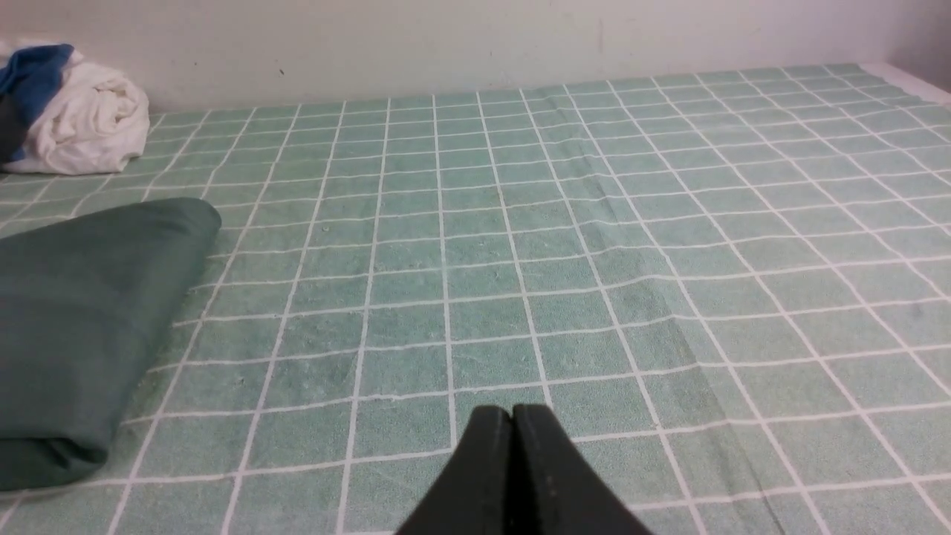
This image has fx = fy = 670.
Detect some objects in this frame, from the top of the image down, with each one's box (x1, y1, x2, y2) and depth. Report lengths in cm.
1. white cloth: [0, 43, 149, 175]; 64.7 cm
2. blue cloth: [0, 44, 74, 161]; 64.6 cm
3. dark green folded cloth: [0, 198, 221, 490]; 35.8 cm

